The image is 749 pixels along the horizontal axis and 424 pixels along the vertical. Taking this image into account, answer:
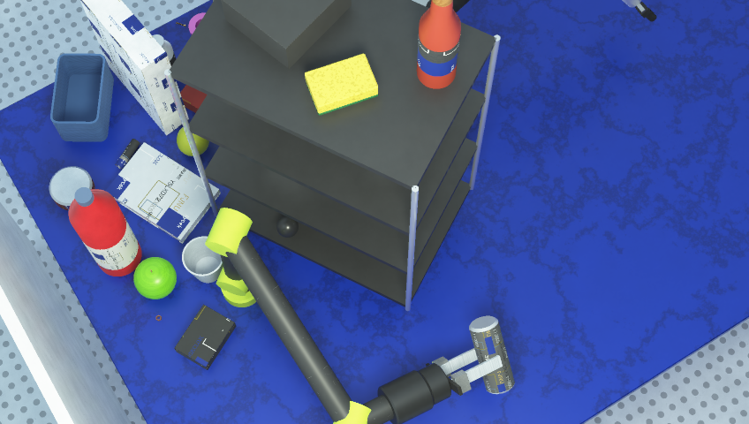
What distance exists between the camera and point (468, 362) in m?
2.21

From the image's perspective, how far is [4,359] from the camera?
118.92 inches

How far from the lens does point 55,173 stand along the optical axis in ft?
8.03

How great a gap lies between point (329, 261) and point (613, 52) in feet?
2.44

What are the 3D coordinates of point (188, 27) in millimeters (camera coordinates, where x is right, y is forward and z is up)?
(-391, 2601, 387)

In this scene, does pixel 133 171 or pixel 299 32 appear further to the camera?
pixel 133 171

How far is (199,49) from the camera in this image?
1.90 m

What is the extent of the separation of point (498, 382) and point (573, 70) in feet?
2.39

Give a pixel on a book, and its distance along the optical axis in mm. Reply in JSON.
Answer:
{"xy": [162, 193], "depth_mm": 2441}

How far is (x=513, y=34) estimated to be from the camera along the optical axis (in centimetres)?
259.0

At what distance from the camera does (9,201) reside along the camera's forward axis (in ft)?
10.41

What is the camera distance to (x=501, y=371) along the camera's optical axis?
217.8 centimetres

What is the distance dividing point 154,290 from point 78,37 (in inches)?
49.34

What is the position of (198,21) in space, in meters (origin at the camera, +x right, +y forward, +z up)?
(-0.368, 2.589, 0.398)

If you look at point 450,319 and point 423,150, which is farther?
point 450,319

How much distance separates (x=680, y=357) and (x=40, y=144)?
1330 millimetres

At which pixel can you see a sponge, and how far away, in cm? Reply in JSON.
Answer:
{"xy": [341, 84], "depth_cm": 184.4}

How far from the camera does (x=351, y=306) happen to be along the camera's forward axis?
237.7cm

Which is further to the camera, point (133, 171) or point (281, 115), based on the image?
point (133, 171)
